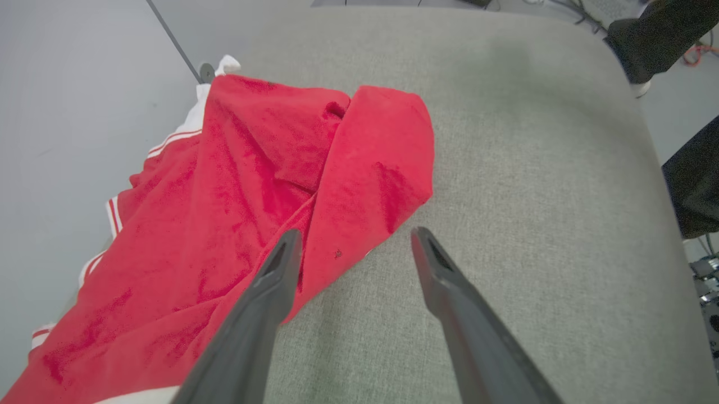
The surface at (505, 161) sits 27.1 centimeters from the camera.
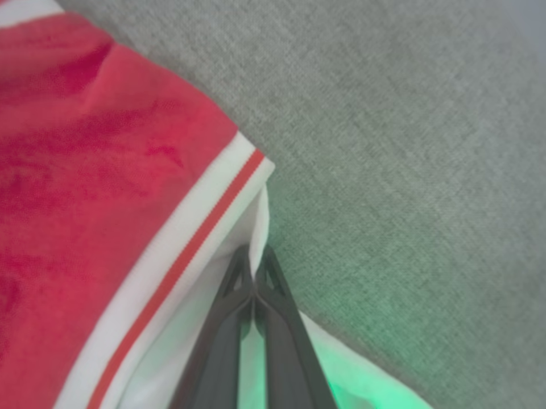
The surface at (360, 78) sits 10.5 centimeters from the camera.
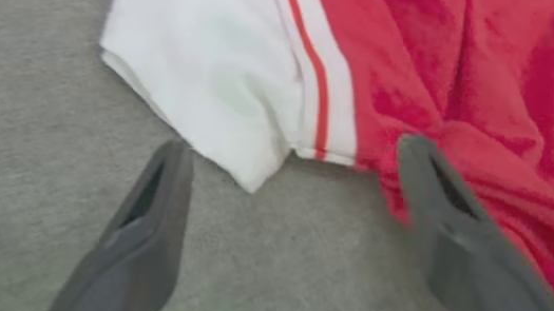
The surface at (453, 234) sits 8.1 centimeters from the camera.
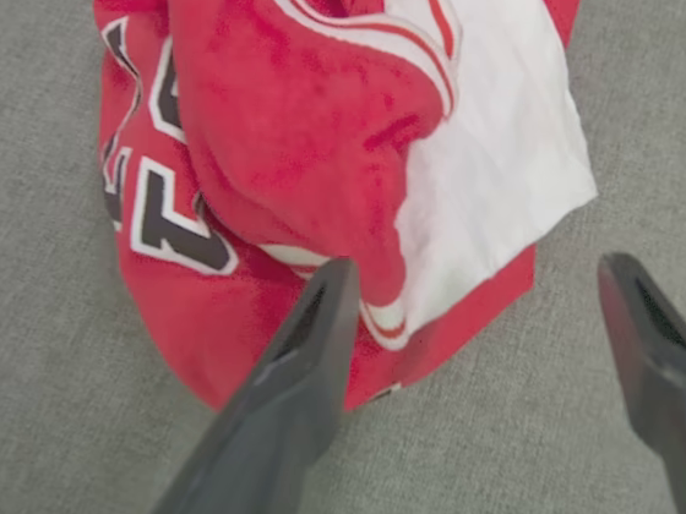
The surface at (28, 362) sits 22.7 centimeters from the camera.
